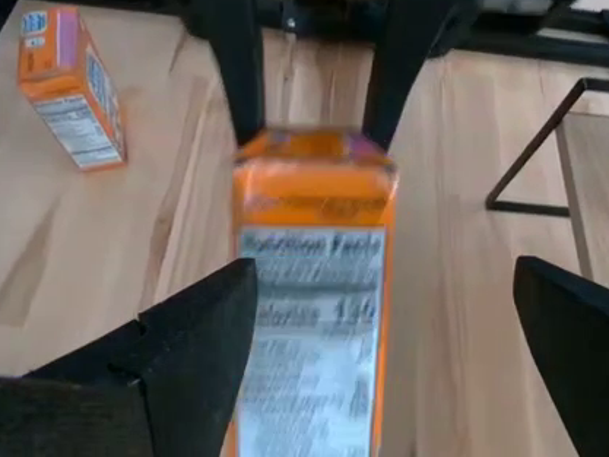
What distance separates the orange box seen at [66, 85] from the camera? Report lengths in centimeters. Tell me briefly. Depth: 33.9 centimeters.
